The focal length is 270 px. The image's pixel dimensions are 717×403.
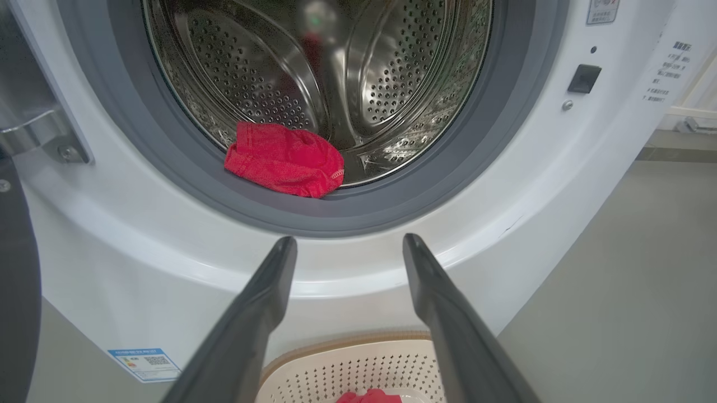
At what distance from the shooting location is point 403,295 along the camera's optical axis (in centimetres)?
34.3

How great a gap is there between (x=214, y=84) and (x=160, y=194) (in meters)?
0.363

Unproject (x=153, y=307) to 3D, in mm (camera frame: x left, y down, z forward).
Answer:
(221, 99, 284)

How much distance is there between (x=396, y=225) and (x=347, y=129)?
0.321 m

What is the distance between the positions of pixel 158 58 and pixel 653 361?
0.914 meters

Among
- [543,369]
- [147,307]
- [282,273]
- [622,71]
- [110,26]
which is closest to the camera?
[282,273]

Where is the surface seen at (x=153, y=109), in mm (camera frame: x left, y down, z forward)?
(149, -77, 191)

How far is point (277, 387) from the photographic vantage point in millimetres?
346

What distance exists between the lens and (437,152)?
28.5 centimetres

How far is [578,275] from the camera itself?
26.60 inches

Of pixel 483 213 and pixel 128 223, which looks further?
pixel 483 213

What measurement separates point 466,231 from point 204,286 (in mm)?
288

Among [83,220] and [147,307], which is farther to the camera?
[147,307]

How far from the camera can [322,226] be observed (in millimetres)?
277

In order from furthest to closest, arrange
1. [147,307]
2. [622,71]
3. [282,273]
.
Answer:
[147,307] > [622,71] > [282,273]

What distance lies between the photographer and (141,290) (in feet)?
0.869

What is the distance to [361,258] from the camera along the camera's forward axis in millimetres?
312

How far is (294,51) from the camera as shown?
0.474 m

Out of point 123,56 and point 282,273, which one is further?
point 123,56

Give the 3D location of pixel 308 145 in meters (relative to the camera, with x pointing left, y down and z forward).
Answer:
(0.063, -0.086, 0.336)

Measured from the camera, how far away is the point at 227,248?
0.272m

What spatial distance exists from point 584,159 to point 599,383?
1.575 feet
